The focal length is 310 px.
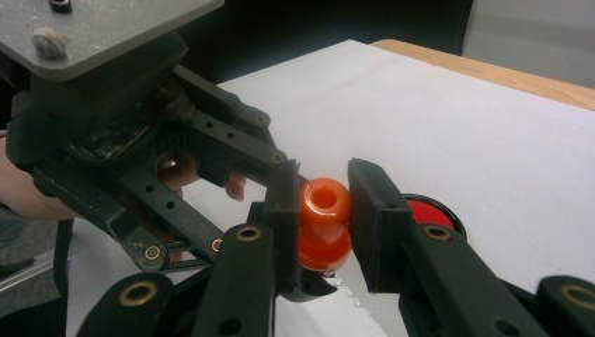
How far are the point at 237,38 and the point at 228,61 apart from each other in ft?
0.155

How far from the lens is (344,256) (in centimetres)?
10.0

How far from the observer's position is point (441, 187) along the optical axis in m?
0.261

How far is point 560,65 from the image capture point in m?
1.281

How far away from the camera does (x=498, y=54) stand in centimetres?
143.9

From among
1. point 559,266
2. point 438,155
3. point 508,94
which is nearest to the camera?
point 559,266

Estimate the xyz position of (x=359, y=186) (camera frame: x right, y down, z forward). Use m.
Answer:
(0.018, 0.005, 0.088)

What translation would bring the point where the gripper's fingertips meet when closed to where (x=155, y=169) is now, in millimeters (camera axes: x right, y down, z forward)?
(-66, -6, 11)

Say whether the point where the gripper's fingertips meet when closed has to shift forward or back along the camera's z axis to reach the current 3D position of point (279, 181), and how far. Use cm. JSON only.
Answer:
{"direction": "back", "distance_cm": 2.1}

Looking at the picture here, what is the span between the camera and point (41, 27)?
0.202ft

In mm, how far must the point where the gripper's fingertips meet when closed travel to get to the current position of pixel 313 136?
239

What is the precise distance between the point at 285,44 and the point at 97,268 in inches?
21.59

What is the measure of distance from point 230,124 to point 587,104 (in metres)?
0.433

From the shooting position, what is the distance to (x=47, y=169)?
10.2cm

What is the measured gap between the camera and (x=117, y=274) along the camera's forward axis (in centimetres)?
23.3

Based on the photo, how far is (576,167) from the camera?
258 millimetres

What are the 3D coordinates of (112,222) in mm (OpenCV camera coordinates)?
(-61, 18, 100)

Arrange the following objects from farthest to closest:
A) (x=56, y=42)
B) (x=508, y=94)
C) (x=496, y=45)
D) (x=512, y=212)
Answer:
(x=496, y=45)
(x=508, y=94)
(x=512, y=212)
(x=56, y=42)

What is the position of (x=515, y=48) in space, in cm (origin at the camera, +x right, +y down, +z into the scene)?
(99.4, -54.4, 137.5)

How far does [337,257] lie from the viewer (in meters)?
0.098

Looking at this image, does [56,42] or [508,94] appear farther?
[508,94]

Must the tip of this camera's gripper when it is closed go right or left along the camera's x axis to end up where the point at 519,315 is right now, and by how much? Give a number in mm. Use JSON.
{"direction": "right", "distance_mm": 26}

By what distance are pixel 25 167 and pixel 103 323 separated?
3.23 inches

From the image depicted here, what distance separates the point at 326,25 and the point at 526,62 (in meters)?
1.162

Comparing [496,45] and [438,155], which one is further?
[496,45]

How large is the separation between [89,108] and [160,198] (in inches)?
1.52
